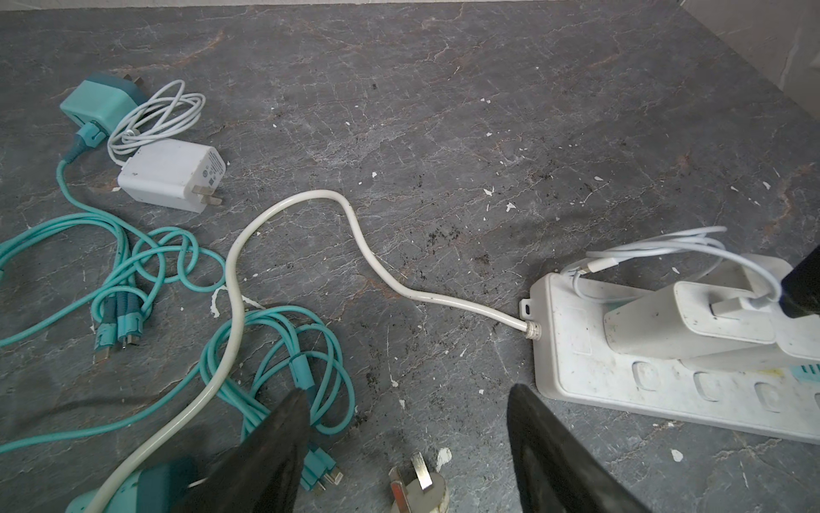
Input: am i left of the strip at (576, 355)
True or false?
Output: true
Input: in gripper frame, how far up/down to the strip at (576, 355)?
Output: down: 5.9 cm
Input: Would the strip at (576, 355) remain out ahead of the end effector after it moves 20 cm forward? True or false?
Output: false
